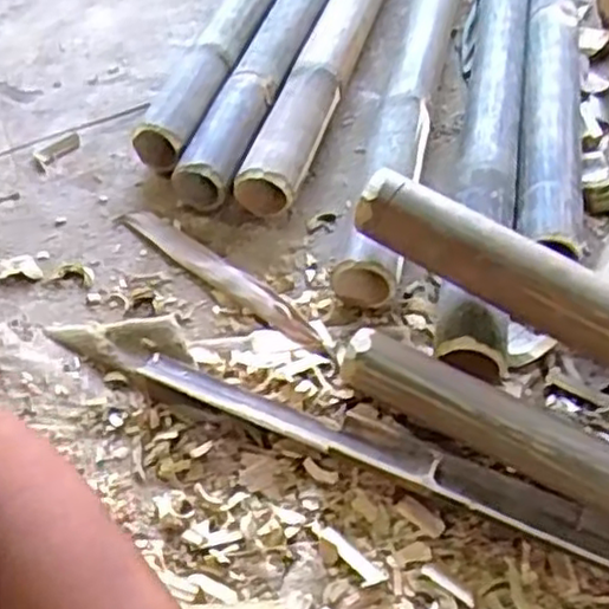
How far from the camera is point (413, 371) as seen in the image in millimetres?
594

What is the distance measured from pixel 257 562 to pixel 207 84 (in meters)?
0.472

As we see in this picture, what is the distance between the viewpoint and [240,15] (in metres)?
0.869

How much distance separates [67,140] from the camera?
0.798 metres

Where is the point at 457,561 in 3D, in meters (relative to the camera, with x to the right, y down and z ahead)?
(0.104, 0.177, 0.568)

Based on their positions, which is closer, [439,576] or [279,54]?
[439,576]

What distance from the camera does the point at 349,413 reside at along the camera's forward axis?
0.611 m

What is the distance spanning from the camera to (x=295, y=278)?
0.719 meters

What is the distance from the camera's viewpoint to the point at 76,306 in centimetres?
67.8

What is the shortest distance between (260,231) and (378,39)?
1.067ft

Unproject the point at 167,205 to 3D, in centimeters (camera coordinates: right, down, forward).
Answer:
(-13.2, -9.6, 76.1)

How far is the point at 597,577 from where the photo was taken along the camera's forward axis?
0.564 metres

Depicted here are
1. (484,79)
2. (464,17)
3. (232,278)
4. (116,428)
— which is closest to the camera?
(116,428)

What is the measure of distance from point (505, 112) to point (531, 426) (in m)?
0.355

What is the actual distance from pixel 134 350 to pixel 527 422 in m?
0.298

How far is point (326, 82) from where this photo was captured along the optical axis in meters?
0.820

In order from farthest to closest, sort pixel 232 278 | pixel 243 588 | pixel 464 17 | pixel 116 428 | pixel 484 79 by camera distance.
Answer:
pixel 464 17, pixel 484 79, pixel 232 278, pixel 116 428, pixel 243 588

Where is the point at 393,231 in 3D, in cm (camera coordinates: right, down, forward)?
(6.6, -5.5, 61.3)

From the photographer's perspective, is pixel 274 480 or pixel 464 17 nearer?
pixel 274 480

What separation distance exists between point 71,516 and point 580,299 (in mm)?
415

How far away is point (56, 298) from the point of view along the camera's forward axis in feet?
2.238

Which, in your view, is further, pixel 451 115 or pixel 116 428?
pixel 451 115

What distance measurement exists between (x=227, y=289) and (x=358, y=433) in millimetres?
177
